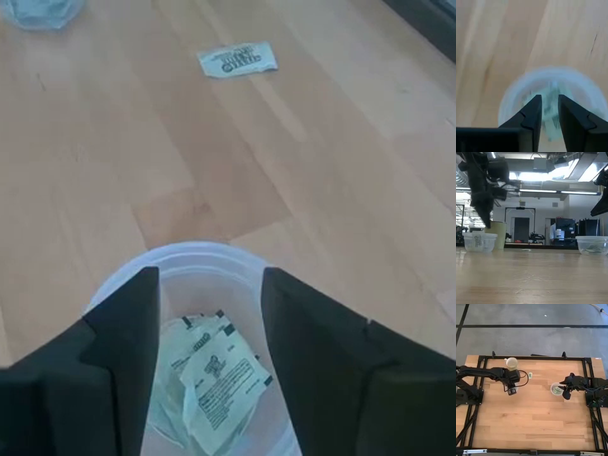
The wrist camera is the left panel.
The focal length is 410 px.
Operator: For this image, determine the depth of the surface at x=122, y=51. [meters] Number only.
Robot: 0.338
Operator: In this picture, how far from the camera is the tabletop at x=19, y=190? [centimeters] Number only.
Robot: 26.1
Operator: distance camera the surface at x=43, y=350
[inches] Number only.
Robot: 2.4
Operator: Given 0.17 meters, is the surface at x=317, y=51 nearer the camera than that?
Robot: Nope
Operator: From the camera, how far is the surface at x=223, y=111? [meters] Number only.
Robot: 0.312
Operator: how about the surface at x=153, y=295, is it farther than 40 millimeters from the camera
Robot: Yep
